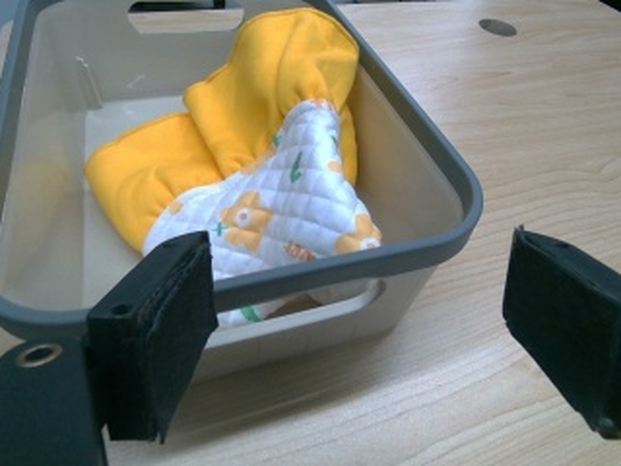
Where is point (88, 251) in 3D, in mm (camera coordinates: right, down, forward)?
(-129, 11, 245)

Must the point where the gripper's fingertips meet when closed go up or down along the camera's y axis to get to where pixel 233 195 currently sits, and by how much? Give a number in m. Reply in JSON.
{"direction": "up", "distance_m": 0.027}

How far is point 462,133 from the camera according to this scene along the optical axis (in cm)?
36.5

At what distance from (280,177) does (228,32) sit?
185 millimetres

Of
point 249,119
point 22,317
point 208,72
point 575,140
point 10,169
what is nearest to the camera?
point 22,317

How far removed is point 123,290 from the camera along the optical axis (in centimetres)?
7.3

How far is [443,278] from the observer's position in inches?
10.21

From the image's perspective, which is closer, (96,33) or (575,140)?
(96,33)

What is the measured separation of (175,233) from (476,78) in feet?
1.18

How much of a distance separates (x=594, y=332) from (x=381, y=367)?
156mm

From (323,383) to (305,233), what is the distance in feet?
0.26

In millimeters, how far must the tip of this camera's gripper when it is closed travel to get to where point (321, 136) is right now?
98

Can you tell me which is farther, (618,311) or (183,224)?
(183,224)

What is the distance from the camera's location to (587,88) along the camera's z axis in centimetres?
44.6

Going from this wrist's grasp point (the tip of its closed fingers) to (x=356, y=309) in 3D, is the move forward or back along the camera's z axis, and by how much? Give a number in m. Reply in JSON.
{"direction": "forward", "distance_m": 0.065}

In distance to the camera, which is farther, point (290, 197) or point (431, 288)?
point (431, 288)

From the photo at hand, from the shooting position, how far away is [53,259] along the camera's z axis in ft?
0.64

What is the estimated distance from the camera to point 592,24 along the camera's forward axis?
571mm

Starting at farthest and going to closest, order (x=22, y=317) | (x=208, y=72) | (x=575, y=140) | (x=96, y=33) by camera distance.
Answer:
(x=575, y=140), (x=208, y=72), (x=96, y=33), (x=22, y=317)

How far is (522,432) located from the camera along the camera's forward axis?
0.666ft

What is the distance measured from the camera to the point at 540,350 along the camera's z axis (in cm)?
8.7

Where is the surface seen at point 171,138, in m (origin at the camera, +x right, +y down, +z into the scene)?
(-0.087, -0.059, 0.265)

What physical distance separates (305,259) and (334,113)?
0.08 m

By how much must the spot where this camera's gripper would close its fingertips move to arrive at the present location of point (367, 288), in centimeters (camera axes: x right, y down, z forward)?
(1.3, 1.6, 6.9)

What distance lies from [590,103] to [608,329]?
453mm

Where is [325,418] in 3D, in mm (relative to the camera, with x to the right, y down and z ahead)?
(7, 88, 199)

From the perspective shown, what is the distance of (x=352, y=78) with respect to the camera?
0.825 ft
